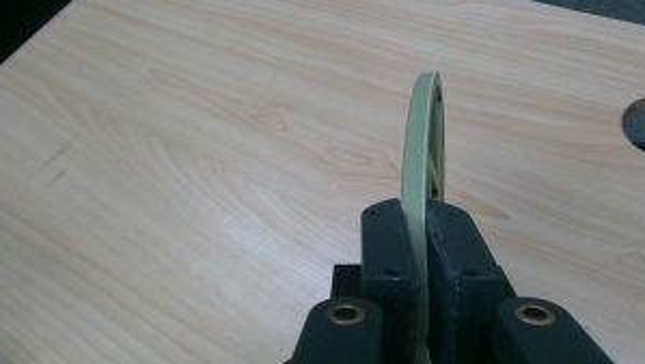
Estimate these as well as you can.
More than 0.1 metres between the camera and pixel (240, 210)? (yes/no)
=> yes
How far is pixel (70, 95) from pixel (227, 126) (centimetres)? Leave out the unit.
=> 16.5
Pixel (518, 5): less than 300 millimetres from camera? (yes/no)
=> no
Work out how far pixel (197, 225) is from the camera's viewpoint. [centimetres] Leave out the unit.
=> 32.9
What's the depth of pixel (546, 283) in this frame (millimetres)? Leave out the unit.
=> 248
